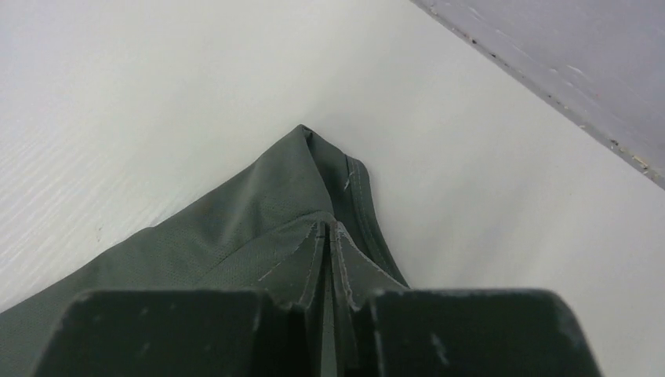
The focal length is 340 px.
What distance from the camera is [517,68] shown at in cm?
23.5

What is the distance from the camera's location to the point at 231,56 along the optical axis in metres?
0.22

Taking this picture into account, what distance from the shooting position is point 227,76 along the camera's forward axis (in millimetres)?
219

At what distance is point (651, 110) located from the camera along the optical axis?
212mm

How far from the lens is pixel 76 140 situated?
0.20 metres

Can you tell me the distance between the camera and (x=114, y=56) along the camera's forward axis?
0.21 metres

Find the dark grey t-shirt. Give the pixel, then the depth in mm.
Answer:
[259, 228], 195 mm

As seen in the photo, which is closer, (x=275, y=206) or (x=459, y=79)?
(x=275, y=206)

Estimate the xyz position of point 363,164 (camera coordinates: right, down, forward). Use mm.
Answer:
(21, -16, 215)

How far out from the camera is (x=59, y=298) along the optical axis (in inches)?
7.18

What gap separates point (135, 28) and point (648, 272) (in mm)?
369

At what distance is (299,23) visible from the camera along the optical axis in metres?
0.23

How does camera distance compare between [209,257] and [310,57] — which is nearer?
[209,257]

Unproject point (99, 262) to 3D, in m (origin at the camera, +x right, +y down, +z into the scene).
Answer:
(-0.131, 0.041, 0.190)

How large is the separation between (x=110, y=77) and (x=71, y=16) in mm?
50

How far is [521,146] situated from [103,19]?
0.29 metres

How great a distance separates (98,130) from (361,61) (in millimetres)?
172

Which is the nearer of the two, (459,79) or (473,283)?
(473,283)
